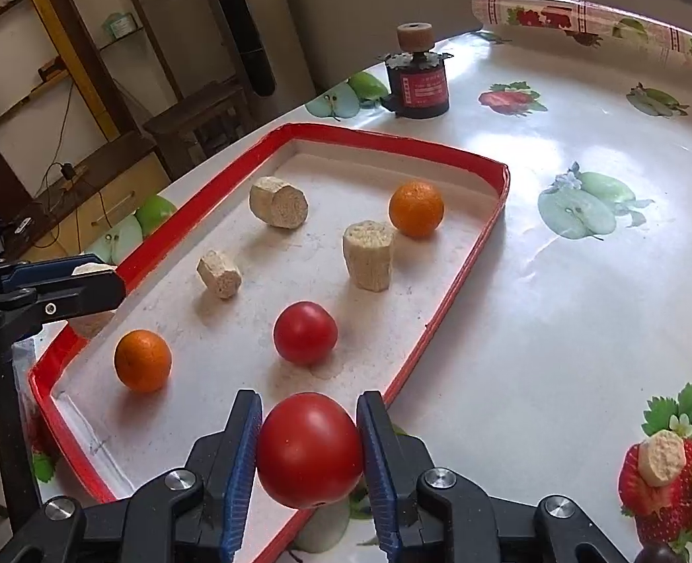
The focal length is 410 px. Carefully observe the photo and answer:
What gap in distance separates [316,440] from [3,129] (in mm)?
2149

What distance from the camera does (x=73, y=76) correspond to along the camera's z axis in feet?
4.64

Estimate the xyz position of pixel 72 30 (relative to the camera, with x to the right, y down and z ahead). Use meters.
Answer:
(-1.201, -1.176, 1.273)

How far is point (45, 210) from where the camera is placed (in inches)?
56.91

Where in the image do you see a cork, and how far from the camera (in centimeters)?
(416, 38), 31.7 centimeters

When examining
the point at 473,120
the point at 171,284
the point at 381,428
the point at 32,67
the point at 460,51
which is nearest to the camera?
the point at 381,428

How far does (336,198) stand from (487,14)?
38.4cm

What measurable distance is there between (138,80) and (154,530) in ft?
6.96

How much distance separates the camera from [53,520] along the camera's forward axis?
5.1cm

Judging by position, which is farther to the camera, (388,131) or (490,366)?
(388,131)

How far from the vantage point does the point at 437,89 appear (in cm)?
35.4

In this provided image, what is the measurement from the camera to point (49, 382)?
0.22 m

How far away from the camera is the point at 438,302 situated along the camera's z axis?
8.91 inches

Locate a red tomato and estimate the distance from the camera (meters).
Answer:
(308,450), 0.097 meters

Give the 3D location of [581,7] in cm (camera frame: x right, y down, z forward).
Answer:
(30.1, -33.8, 35.6)

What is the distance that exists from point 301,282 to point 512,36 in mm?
494

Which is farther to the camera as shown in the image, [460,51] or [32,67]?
[32,67]

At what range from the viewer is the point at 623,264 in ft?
0.71

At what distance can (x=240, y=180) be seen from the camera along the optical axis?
323 mm

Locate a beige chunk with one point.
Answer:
[663,458]
